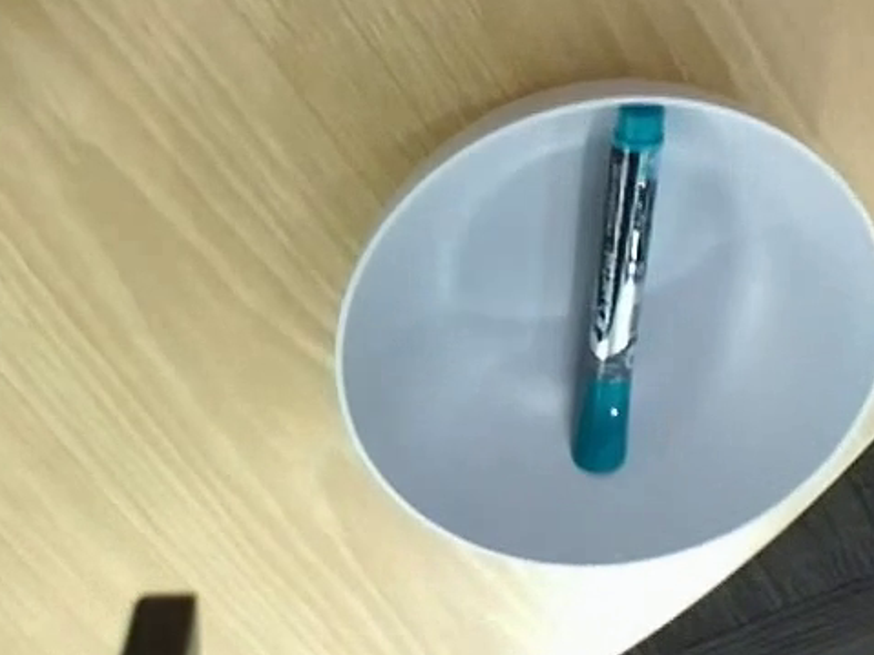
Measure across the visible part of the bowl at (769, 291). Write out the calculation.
Real size: about 16.5 cm
Edge pixels: (504, 554), (729, 106)
Size in the image = sqrt((729 - 504)^2 + (554 - 106)^2) = 501 px
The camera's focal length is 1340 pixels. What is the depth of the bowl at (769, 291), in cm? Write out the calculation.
Depth = focal length * real size / size in the image = 1340 * 16.5 / 501 = 44.1 cm
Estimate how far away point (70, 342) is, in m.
0.493
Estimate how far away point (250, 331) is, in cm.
48.8
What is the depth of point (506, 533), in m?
0.475
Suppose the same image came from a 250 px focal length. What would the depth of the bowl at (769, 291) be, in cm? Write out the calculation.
Depth = focal length * real size / size in the image = 250 * 16.5 / 501 = 8.2 cm
